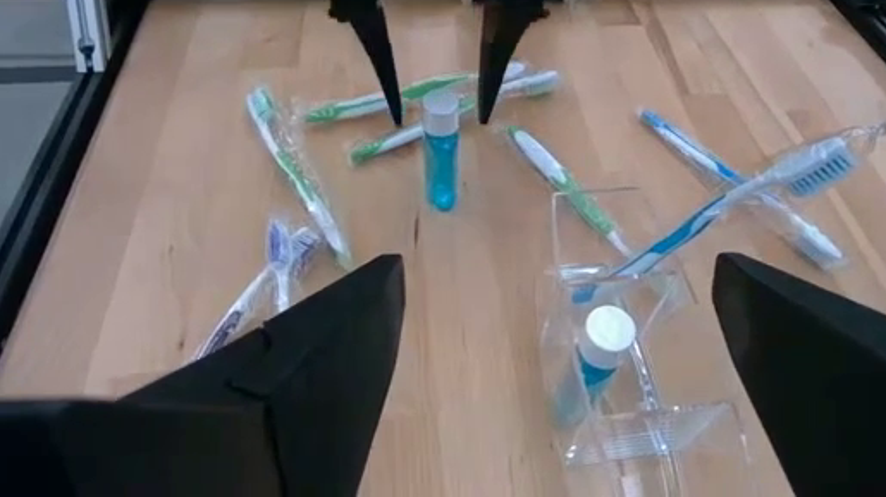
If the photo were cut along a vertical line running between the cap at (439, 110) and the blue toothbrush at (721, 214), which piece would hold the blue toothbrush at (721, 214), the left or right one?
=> right
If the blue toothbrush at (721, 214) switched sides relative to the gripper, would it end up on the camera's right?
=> no
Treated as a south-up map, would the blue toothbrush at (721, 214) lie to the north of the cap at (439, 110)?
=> yes
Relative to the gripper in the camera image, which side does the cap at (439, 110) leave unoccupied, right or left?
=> right
